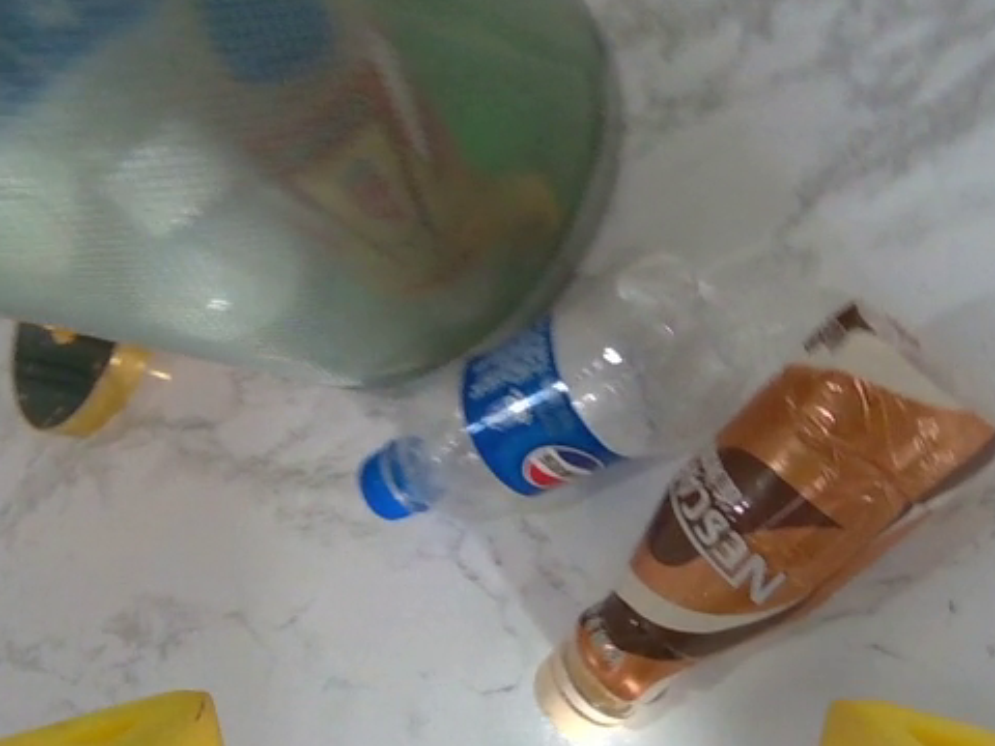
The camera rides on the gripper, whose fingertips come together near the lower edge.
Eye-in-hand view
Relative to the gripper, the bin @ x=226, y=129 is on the left.
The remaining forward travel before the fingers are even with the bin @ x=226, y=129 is 0.15 metres.
